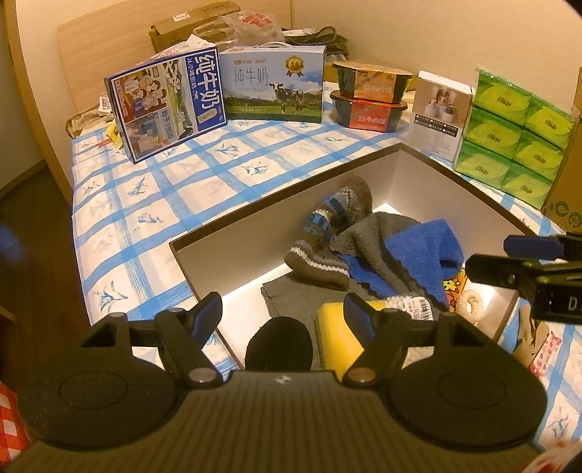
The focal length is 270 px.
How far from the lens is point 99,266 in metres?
0.355

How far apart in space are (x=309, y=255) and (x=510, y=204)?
492mm

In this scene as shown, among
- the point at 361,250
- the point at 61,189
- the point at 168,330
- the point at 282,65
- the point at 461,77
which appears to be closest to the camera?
the point at 168,330

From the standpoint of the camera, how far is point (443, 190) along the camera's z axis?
0.334m

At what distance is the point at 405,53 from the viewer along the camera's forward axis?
3.186 ft

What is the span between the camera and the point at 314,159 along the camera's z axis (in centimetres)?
54.4

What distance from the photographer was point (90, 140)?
715 millimetres

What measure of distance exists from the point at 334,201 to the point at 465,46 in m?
1.083

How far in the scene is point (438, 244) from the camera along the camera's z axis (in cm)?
30.1

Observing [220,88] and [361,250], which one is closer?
[361,250]

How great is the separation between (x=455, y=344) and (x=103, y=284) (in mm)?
416

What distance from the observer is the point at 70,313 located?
83.4 cm

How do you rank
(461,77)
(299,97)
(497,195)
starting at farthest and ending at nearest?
1. (461,77)
2. (299,97)
3. (497,195)

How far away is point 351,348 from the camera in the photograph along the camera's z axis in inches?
8.59

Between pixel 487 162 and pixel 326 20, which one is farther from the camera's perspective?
pixel 326 20

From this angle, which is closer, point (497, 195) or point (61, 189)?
point (497, 195)

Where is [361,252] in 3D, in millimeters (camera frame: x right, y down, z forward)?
(97, 26, 324)

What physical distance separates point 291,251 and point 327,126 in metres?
0.483

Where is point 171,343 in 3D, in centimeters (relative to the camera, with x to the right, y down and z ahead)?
(-3.4, 3.5, 7.3)

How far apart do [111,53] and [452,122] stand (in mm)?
1360

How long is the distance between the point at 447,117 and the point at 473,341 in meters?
0.609

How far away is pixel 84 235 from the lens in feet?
1.335

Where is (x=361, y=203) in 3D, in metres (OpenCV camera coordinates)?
(0.099, -0.034, 0.328)
